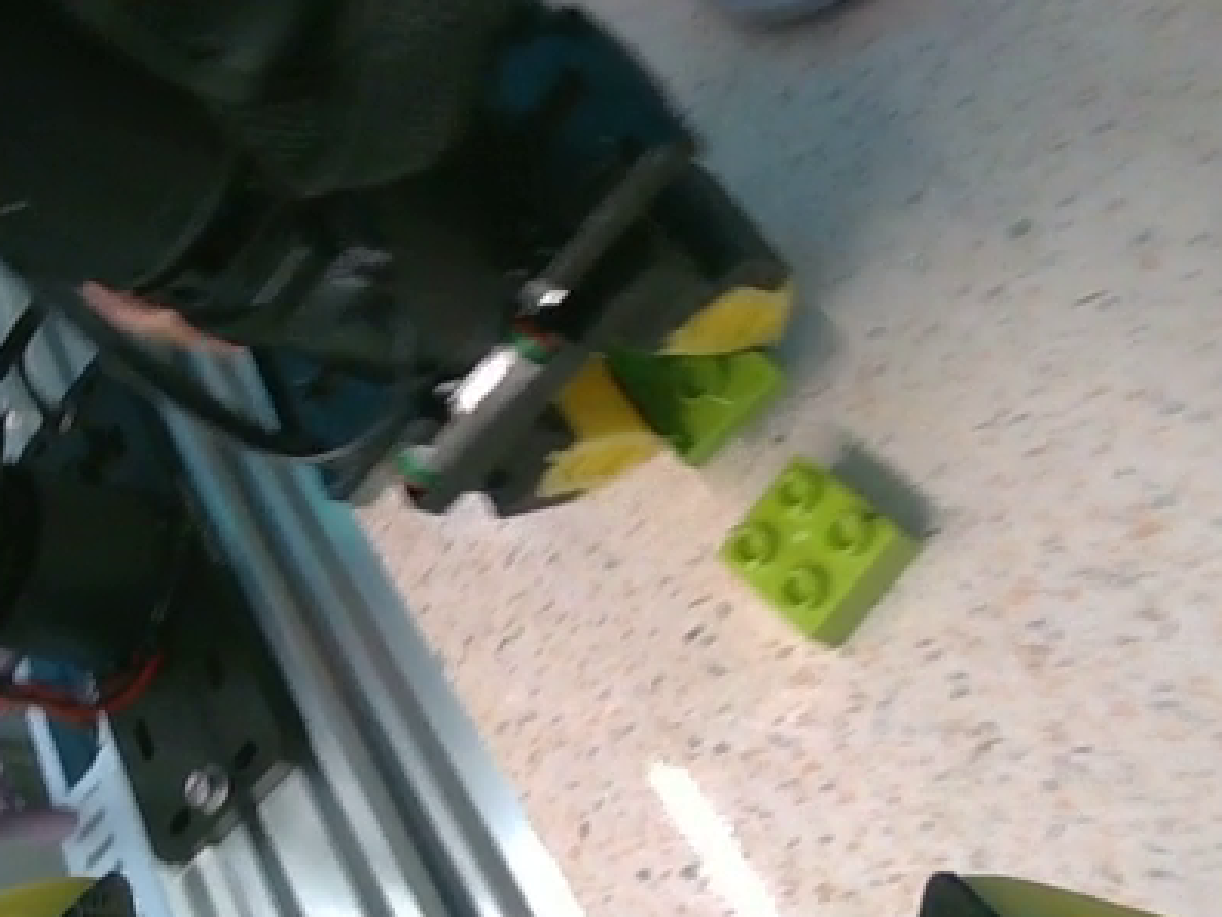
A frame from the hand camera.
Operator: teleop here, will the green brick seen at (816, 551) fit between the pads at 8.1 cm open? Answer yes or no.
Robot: Yes.
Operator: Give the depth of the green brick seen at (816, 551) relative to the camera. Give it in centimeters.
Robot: Measured from the camera, the green brick seen at (816, 551) is 27.3 cm away.
